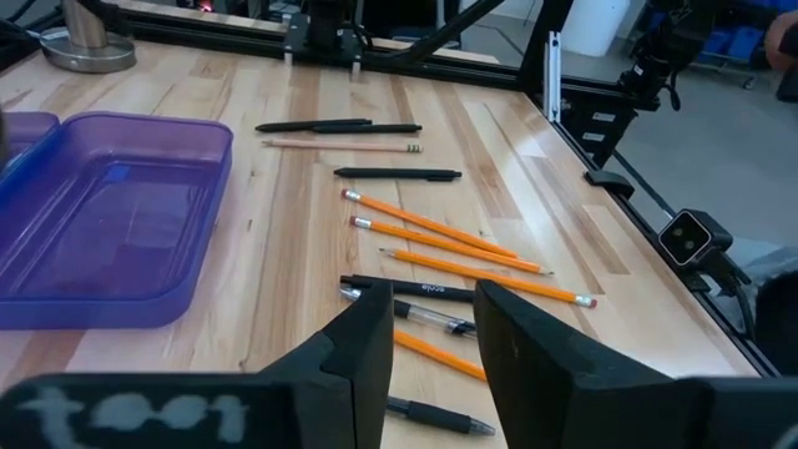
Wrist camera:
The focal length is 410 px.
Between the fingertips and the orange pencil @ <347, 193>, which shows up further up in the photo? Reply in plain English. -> The orange pencil @ <347, 193> is further up in the photo.
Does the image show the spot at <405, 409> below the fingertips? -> Yes.
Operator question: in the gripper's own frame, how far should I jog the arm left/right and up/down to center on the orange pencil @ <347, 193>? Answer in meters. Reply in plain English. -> Aligning the claw with the orange pencil @ <347, 193> in the gripper's own frame takes 0.065 meters left and 0.048 meters down.
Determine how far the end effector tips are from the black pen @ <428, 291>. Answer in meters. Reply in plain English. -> The black pen @ <428, 291> is located 0.209 meters from the end effector's fingertips.
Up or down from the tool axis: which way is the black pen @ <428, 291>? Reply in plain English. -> In the tool frame, the vertical direction toward the black pen @ <428, 291> is down.
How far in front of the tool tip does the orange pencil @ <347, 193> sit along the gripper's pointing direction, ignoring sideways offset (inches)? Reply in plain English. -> The approach depth from the fingertips to the orange pencil @ <347, 193> is about 11.3 inches.
